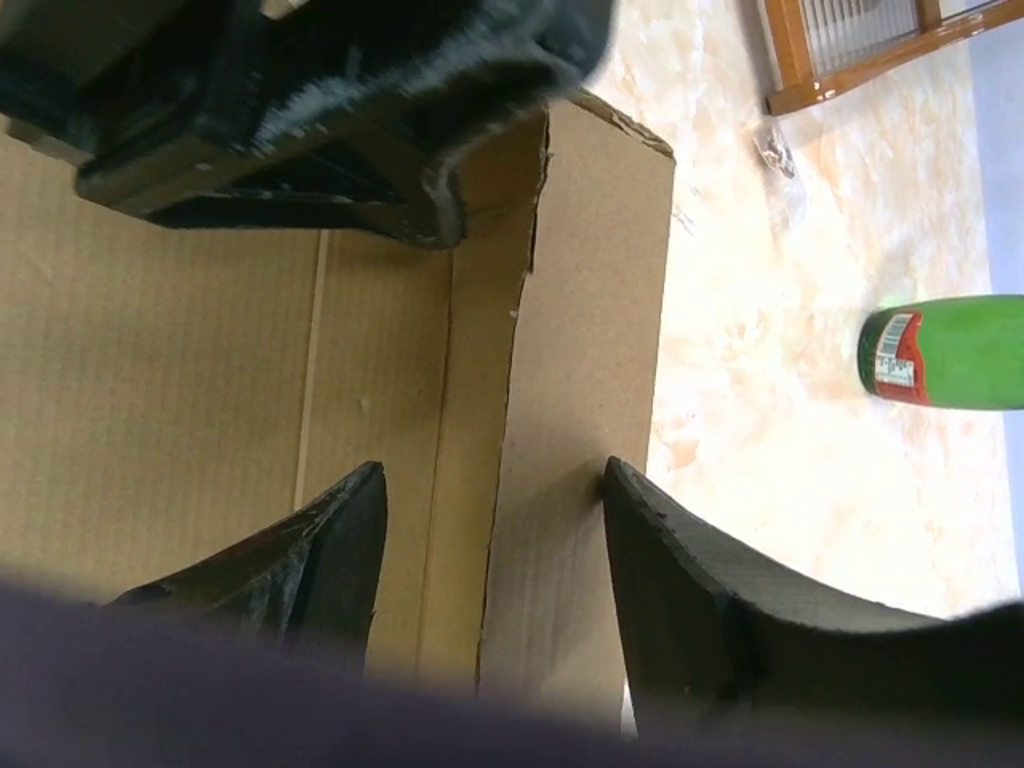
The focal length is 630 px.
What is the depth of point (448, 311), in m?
0.225
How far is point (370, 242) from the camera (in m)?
0.207
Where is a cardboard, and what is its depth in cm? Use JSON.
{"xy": [200, 376], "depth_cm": 17.9}
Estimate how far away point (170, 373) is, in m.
0.175
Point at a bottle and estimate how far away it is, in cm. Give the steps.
Position in the image: (944, 352)
Edges: (940, 300), (940, 407)
Span in the image = 407 - 300 = 107 px
Physical span ~ 6.5 cm
Distance = focal length * physical span / span in the image = 630 * 6.5 / 107 = 38.3 cm
